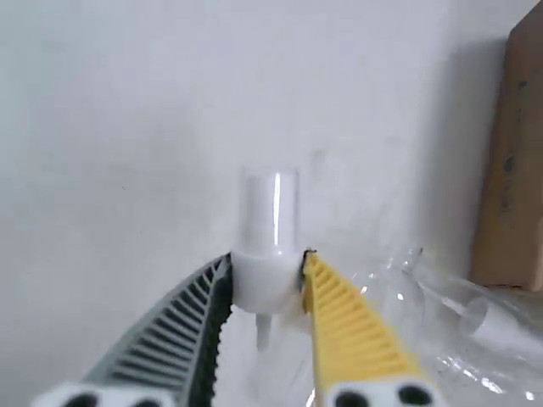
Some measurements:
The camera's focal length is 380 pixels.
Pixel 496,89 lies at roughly 23 centimeters from the camera.
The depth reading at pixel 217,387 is 20 centimeters.
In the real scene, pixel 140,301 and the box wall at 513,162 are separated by 21 centimeters, point to point.
